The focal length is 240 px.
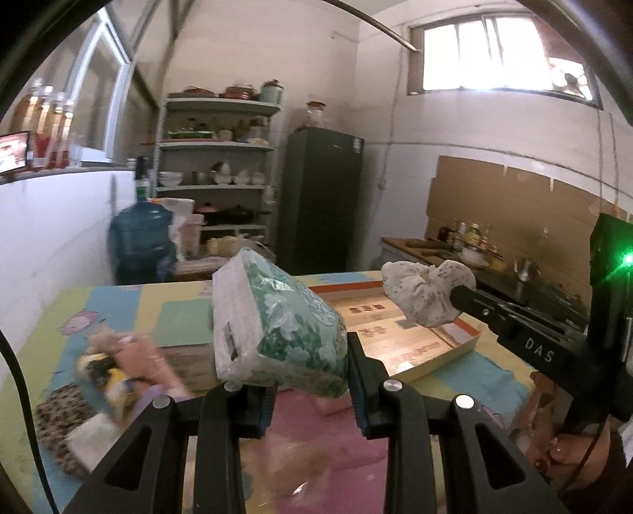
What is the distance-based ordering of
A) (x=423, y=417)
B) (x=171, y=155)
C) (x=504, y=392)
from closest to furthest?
(x=423, y=417), (x=504, y=392), (x=171, y=155)

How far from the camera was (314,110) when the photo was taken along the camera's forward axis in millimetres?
1876

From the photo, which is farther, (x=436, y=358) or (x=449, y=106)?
(x=449, y=106)

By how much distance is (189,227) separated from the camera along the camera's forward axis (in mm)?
1244

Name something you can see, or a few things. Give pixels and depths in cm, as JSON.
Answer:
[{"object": "green-and-white tissue pack", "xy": [277, 320], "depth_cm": 7.2}, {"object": "cloth", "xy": [423, 289], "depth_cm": 17.6}, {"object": "tray", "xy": [467, 344], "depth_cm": 31.0}]

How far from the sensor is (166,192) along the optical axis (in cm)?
160.2

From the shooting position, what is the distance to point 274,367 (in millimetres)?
70

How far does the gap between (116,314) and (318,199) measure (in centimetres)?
181.7

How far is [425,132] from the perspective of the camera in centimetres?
152.0

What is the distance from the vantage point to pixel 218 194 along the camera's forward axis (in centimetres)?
194.0

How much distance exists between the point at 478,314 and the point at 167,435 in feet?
0.61

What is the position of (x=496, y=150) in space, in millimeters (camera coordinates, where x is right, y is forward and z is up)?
(1152, 1055, 801)

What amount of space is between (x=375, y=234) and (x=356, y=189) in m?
0.45

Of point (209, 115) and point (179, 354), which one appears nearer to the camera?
point (179, 354)

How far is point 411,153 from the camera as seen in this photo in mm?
1680

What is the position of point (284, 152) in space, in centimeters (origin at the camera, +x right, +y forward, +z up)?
(-28.6, 210.2, 118.3)

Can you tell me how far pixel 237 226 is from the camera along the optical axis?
193.9 centimetres

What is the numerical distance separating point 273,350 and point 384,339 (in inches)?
12.41
